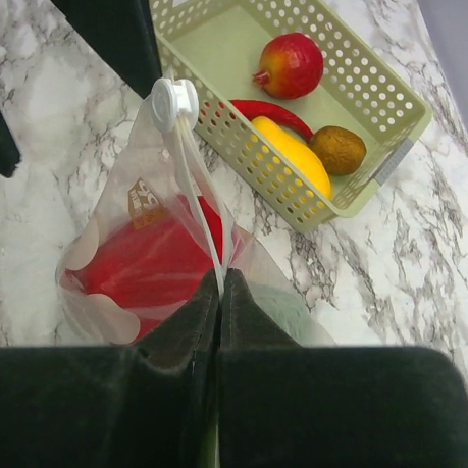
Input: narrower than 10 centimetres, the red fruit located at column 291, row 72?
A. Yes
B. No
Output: A
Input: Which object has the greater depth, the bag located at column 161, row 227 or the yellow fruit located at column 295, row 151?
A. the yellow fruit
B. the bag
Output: A
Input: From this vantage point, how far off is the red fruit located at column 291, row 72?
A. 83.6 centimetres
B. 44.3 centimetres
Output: B
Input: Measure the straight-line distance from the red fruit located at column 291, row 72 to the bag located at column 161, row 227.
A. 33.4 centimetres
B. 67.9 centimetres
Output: A
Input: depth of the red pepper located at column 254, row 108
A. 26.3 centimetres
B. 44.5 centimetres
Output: B
